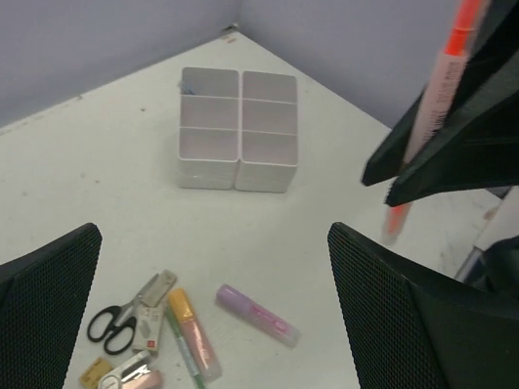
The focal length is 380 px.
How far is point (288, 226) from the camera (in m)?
0.60
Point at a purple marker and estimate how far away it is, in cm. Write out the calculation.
Location: (256, 312)
Edge pixels: (217, 291), (297, 341)
Size in pixels = √((297 − 217)² + (341 − 291)²) = 94 px
Real size ≈ 12.2 cm
Depth = focal length × real size / size in pixels = 380 × 12.2 / 94 = 49.3 cm
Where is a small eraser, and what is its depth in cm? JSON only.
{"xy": [95, 374], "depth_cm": 42.7}
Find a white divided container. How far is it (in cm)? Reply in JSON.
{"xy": [237, 129], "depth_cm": 59.6}
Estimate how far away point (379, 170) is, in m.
0.16
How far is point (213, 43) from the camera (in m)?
0.91
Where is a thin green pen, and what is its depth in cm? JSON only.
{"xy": [193, 372], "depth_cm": 45.0}
